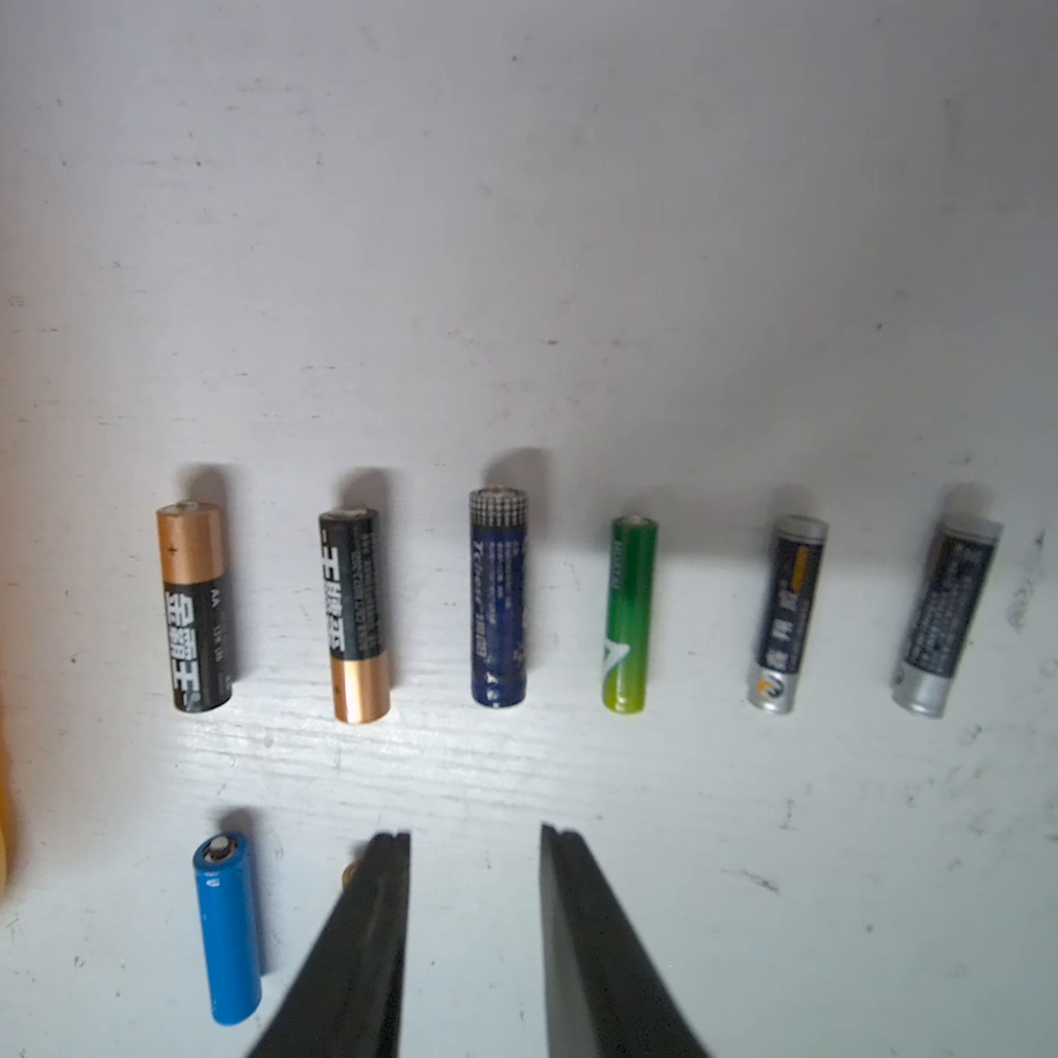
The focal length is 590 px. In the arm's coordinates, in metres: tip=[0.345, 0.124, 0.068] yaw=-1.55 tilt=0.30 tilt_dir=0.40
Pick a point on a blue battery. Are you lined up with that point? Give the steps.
Blue battery: pixel (498, 504)
Going straight down, the gripper lands at: (489, 720)
Offset right in the picture: about 0.001 m
Offset up in the picture: about 0.047 m
Picture right, in the arm's axes = (cos(yaw), sin(yaw)) = (cos(-1.55), sin(-1.55)) = (0.021, -1.000)
Picture up, in the arm's axes = (-sin(yaw), cos(yaw)) = (1.000, 0.021)
Move = offset right * picture right + offset up * picture up = 0.001 * (0.021, -1.000) + 0.047 * (1.000, 0.021) = (0.047, 0.000) m
Target = tip + move = (0.345, 0.124) + (0.047, 0.000) = (0.392, 0.124) m
Distance to move = sqrt(0.047^2 + 0.000^2) = 0.047 m
Lined up (within 0.02 m)? 0.047 >= 0.02, so no
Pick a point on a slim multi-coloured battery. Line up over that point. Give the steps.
Slim multi-coloured battery: pixel (963, 548)
Going straight down, the gripper lands at: (489, 720)
Offset right in the picture: about 0.099 m
Offset up in the picture: about 0.040 m
Picture right, in the arm's axes = (cos(yaw), sin(yaw)) = (cos(-1.55), sin(-1.55)) = (0.021, -1.000)
Picture up, in the arm's axes = (-sin(yaw), cos(yaw)) = (1.000, 0.021)
Move = offset right * picture right + offset up * picture up = 0.099 * (0.021, -1.000) + 0.040 * (1.000, 0.021) = (0.042, -0.098) m
Target = tip + move = (0.345, 0.124) + (0.042, -0.098) = (0.387, 0.026) m
Distance to move = sqrt(0.042^2 + (-0.098)^2) = 0.107 m
Lined up before the move (within 0.02 m)? 0.107 >= 0.02, so no
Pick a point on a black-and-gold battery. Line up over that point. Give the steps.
Black-and-gold battery: pixel (193, 526)
Going straight down, the gripper lands at: (489, 720)
Offset right in the picture: about -0.069 m
Offset up in the picture: about 0.041 m
Picture right, in the arm's axes = (cos(yaw), sin(yaw)) = (cos(-1.55), sin(-1.55)) = (0.021, -1.000)
Picture up, in the arm's axes = (-sin(yaw), cos(yaw)) = (1.000, 0.021)
Move = offset right * picture right + offset up * picture up = -0.069 * (0.021, -1.000) + 0.041 * (1.000, 0.021) = (0.040, 0.070) m
Target = tip + move = (0.345, 0.124) + (0.040, 0.070) = (0.385, 0.194) m
Distance to move = sqrt(0.040^2 + 0.070^2) = 0.081 m
Lined up before the move (within 0.02 m)? 0.081 >= 0.02, so no
